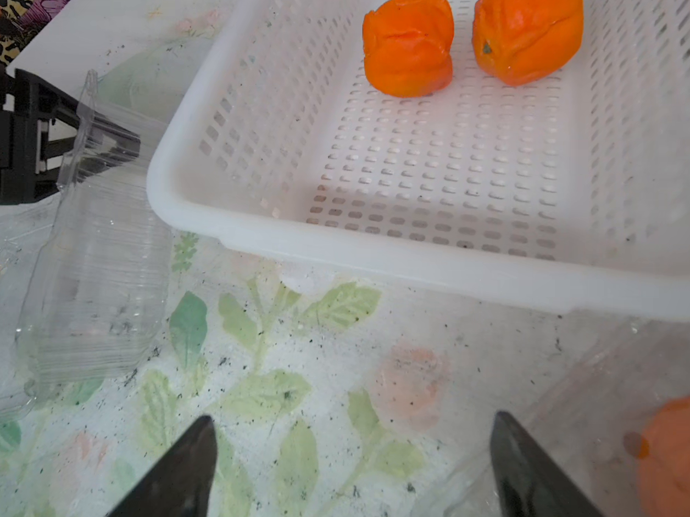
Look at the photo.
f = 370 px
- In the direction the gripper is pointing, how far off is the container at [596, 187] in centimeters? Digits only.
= 16.0
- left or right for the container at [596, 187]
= right
